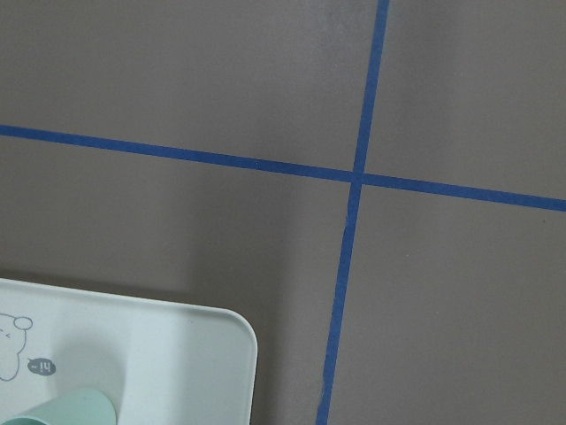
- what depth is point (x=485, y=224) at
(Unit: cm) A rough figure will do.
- It's about 36 centimetres away.
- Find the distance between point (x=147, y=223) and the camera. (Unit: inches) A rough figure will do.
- Roughly 15 inches from the viewpoint.
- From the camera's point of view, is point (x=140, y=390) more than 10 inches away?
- yep
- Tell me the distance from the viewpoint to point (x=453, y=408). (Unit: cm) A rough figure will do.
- Depth: 36 centimetres.
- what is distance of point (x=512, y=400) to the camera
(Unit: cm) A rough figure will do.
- Its depth is about 35 centimetres.
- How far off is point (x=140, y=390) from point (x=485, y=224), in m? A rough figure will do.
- Close to 0.35 metres.
